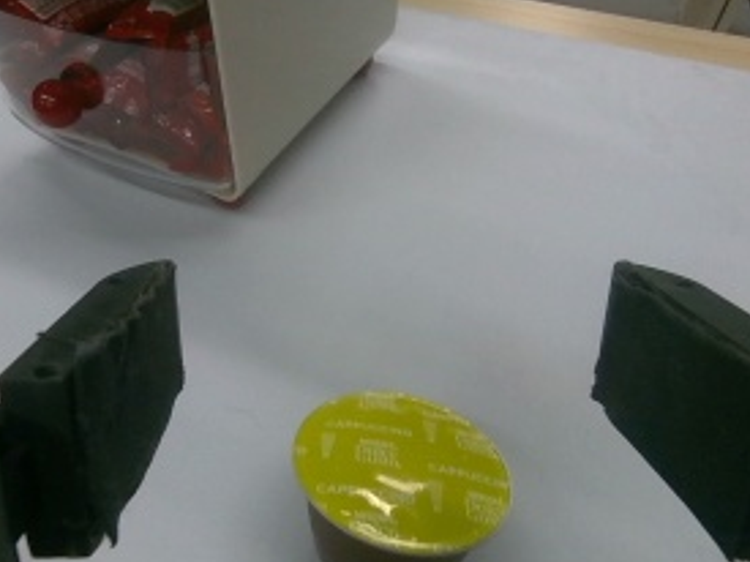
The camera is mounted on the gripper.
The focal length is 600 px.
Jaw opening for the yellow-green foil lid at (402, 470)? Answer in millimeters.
roughly 51 mm
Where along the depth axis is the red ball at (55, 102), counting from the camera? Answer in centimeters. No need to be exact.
It's roughly 21 cm from the lens.
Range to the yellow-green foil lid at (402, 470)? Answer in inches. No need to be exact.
Roughly 5 in.
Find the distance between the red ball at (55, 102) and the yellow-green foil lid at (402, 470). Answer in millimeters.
170 mm or so.
